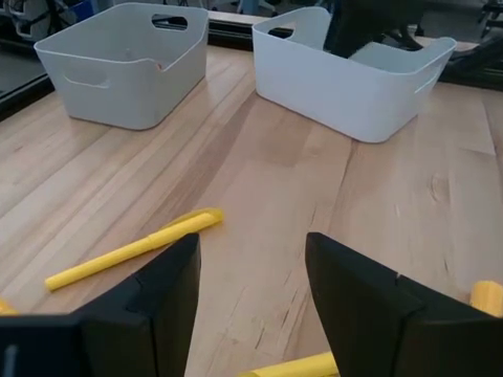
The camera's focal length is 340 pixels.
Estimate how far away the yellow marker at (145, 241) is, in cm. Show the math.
Actual size ≈ 13.7 cm
Opposite edges: (45, 284), (221, 210)
Size in the image = √((221 − 45)² + (284 − 210)²) = 191 px
Depth = focal length × actual size / size in the image = 340 × 13.7 / 191 = 24.4 cm
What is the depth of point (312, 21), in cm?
45.4
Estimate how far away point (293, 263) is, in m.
0.250
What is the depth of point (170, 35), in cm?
48.5
